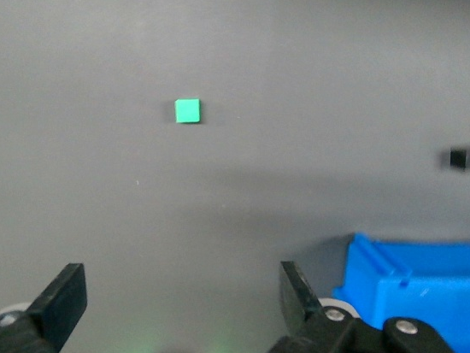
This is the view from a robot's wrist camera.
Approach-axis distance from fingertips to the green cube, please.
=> 38.6 cm
